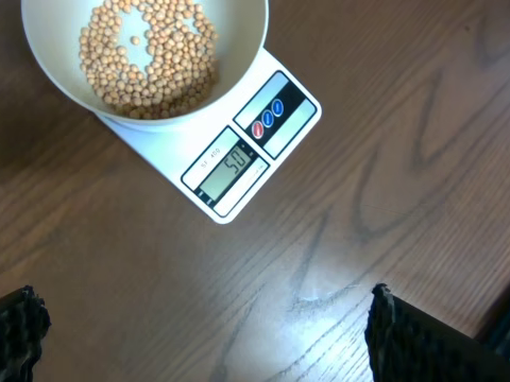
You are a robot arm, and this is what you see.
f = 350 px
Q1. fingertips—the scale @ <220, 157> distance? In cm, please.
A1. 22.9 cm

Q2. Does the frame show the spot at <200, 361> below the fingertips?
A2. yes

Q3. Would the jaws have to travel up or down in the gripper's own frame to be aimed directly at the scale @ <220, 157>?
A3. down

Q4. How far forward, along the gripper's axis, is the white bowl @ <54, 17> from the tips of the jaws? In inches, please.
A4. 8.3 in

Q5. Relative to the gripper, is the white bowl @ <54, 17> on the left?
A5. yes

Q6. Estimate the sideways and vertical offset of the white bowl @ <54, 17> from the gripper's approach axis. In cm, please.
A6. left: 11.3 cm, up: 7.7 cm

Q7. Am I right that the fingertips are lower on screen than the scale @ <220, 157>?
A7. yes

